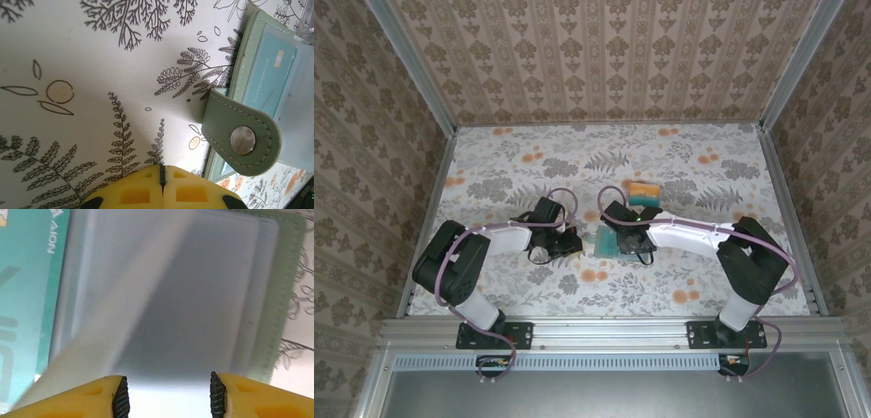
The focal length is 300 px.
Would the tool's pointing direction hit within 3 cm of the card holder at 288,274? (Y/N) N
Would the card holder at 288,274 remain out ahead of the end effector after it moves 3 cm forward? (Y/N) Y
